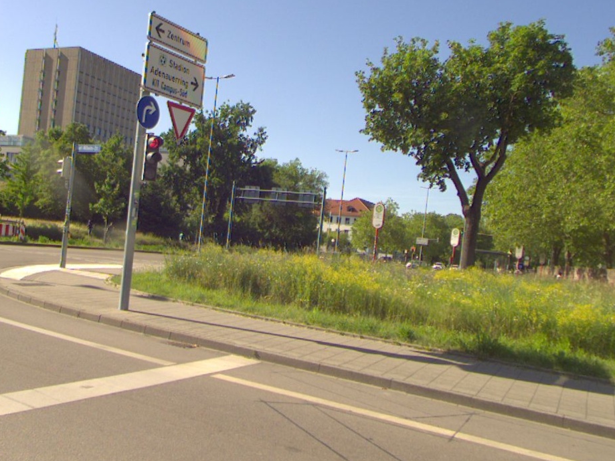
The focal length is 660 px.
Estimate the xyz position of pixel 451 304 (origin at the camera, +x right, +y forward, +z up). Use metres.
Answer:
(2.78, 13.69, -1.42)

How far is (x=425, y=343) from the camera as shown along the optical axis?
38.9 feet

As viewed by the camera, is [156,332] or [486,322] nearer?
[156,332]

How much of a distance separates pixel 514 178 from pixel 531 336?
4665 cm

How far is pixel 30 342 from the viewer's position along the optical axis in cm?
820

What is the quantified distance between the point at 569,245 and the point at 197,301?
5921 cm

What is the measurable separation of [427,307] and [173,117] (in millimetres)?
6290

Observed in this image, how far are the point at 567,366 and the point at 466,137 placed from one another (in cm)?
1585

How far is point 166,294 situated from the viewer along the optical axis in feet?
47.0

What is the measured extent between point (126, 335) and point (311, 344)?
3.00 m

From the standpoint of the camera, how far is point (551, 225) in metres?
66.6

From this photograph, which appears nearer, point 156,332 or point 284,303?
point 156,332

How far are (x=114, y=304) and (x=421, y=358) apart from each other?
5.81 meters

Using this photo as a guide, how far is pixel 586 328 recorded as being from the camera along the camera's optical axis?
1253 centimetres

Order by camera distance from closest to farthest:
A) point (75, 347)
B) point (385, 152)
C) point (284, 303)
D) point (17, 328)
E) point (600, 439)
point (600, 439)
point (75, 347)
point (17, 328)
point (284, 303)
point (385, 152)

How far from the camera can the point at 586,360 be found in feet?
37.7

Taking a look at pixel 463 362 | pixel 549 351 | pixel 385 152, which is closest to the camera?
pixel 463 362

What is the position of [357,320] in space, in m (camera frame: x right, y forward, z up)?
(0.91, 12.98, -1.66)

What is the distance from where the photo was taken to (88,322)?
1079 centimetres

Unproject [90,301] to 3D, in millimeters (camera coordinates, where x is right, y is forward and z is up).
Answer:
(-4257, 12447, -1337)

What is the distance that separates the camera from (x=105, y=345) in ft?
28.8

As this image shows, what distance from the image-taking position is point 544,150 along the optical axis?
50.1 metres

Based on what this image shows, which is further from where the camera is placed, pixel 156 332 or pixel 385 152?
pixel 385 152
